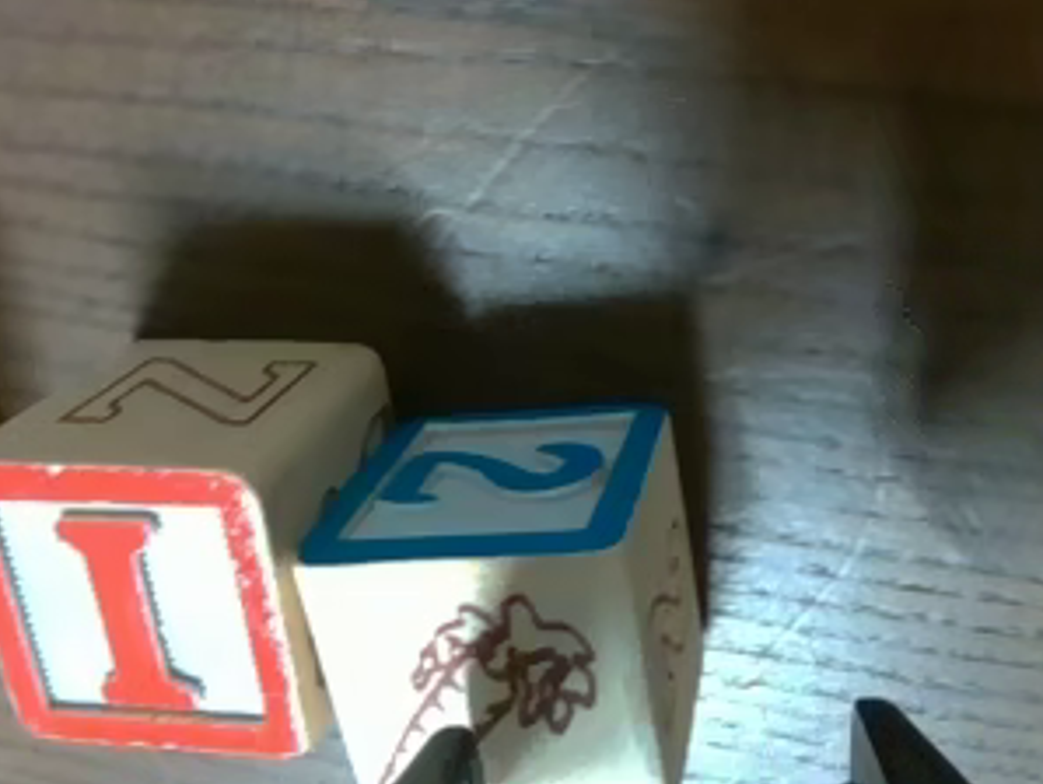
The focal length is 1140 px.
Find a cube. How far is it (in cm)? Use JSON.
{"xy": [138, 502], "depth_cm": 9.5}
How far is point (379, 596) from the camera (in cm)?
9.5
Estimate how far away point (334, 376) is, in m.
0.112
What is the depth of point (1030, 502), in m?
0.114
